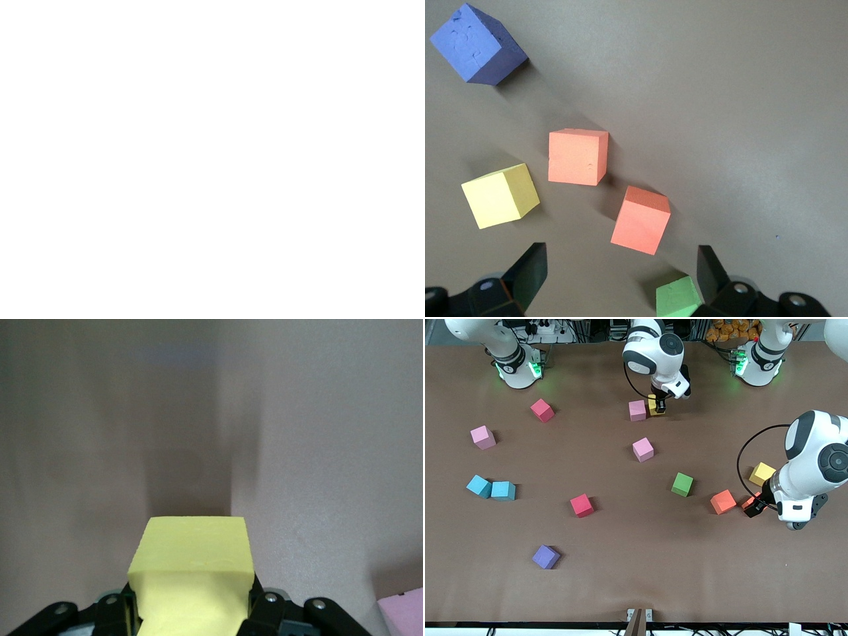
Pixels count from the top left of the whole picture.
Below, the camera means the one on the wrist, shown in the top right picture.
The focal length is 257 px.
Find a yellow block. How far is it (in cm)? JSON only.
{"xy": [500, 196], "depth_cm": 32.0}
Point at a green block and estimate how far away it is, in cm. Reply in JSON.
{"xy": [677, 298], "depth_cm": 36.6}
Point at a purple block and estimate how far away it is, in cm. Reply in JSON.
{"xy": [478, 44], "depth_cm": 28.4}
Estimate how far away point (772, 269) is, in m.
0.391
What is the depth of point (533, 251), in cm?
13.6
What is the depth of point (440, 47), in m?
0.286
